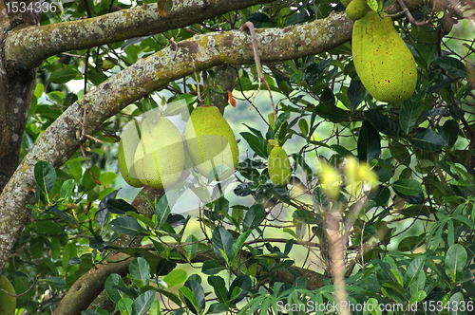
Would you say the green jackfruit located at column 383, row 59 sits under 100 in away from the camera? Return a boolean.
true
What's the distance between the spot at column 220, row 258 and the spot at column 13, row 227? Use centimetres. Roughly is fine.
approximately 81 cm
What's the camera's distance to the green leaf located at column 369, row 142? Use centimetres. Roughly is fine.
approximately 242 cm
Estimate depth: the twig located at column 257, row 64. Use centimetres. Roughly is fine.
approximately 200 cm
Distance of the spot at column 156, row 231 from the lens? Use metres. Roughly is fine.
approximately 2.32 m
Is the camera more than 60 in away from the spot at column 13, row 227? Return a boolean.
true
